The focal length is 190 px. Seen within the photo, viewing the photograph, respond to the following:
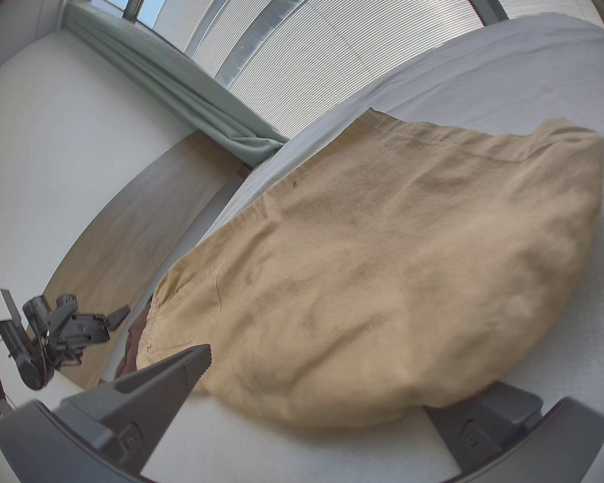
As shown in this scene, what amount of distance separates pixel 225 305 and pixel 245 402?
0.120 meters

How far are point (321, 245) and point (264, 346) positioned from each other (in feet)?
0.260

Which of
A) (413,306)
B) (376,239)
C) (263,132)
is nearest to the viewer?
(413,306)

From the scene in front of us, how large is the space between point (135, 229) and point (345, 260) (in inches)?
39.22

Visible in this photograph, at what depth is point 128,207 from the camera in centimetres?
71.5

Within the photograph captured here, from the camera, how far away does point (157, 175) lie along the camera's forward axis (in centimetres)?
84.5

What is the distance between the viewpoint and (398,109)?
0.228 metres

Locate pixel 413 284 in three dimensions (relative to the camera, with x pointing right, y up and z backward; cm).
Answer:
(4.0, -1.5, -6.3)

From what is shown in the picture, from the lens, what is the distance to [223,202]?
1.068 metres

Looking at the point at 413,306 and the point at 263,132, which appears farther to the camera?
the point at 263,132

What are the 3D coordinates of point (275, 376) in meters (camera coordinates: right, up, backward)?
(-0.013, -0.064, -0.079)

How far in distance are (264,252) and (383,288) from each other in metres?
0.149

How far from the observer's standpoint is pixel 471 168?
0.077 metres

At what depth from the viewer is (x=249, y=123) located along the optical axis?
994 mm

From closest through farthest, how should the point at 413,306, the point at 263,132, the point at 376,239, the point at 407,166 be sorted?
1. the point at 413,306
2. the point at 376,239
3. the point at 407,166
4. the point at 263,132

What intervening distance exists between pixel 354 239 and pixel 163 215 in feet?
3.318

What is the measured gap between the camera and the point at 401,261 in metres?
0.076

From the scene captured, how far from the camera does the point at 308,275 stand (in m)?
0.123

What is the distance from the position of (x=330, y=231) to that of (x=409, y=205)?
0.062 meters

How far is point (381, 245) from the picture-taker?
95mm

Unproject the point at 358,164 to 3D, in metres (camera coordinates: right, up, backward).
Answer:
(0.055, 0.076, -0.181)

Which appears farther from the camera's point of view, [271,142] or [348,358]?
[271,142]
